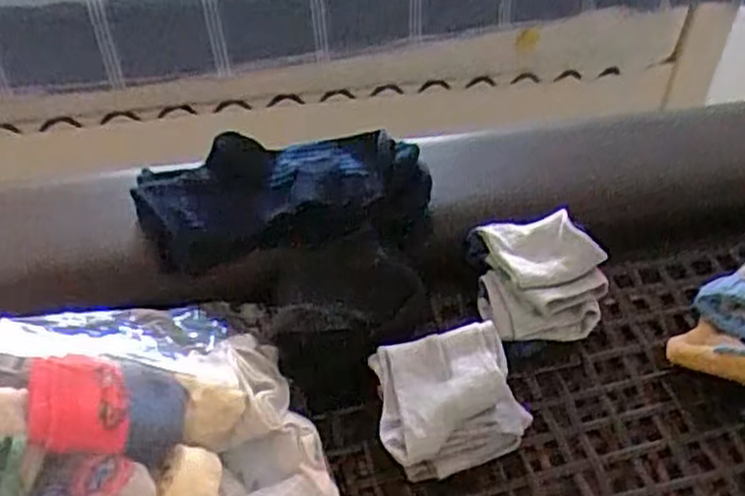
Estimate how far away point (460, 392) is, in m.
0.523
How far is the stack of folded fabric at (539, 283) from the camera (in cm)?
63.7
